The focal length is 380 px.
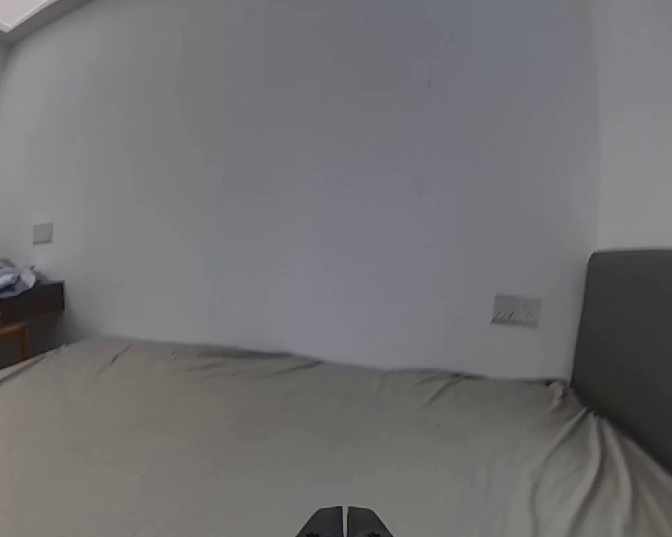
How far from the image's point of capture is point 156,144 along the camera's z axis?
1.455 meters

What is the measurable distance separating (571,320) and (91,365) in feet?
5.607

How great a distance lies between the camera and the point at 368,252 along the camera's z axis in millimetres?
1321

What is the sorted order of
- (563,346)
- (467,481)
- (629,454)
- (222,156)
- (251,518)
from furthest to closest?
(222,156)
(563,346)
(629,454)
(467,481)
(251,518)

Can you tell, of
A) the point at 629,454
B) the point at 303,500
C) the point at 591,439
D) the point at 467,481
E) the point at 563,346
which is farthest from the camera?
the point at 563,346

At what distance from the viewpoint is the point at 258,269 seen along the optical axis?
1.387m

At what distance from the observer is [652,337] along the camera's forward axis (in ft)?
2.322

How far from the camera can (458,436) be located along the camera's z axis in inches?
30.46

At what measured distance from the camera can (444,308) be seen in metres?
1.280

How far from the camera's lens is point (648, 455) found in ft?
1.990

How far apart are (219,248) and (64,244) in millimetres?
886

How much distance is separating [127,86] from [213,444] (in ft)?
5.347

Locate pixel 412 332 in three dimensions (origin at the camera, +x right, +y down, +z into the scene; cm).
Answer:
(27.2, 22.3, 129.8)

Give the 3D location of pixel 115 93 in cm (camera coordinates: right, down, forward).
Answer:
(-102.0, -87.2, 149.4)

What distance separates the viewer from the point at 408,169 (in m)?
1.295

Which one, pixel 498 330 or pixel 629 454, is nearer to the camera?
pixel 629 454

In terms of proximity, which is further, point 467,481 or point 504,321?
point 504,321

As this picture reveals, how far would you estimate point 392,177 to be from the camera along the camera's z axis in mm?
1306

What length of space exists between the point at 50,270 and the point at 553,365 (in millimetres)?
2301

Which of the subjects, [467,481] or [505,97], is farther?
[505,97]

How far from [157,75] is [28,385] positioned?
1.339m

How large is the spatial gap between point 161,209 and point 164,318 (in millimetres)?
449

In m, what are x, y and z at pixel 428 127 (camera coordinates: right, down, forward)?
(0.320, -0.515, 1.280)
